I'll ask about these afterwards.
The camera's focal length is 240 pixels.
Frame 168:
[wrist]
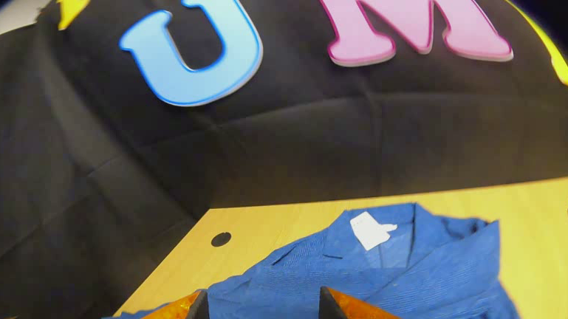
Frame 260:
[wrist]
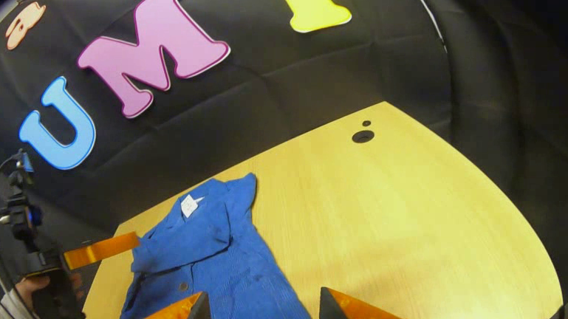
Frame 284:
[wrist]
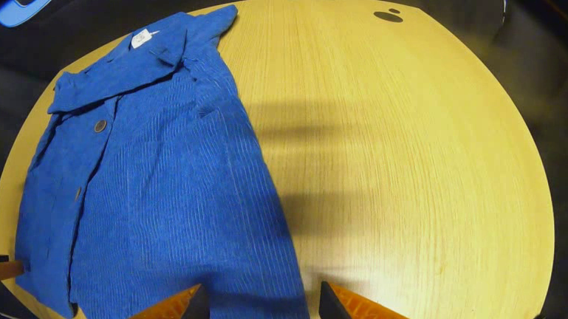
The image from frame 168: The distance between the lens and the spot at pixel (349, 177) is 20 inches.
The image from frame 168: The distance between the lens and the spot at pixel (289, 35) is 15 inches.
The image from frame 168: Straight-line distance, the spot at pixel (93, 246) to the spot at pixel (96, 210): 7 inches.
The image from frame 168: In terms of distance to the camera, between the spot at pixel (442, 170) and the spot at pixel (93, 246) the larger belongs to the spot at pixel (93, 246).
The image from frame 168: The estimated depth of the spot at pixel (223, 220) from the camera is 24 inches.
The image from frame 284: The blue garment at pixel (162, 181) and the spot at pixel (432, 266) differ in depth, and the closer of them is the spot at pixel (432, 266).
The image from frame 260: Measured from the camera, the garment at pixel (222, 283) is 13 inches away.
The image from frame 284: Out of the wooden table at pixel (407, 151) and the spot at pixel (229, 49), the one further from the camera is the spot at pixel (229, 49).
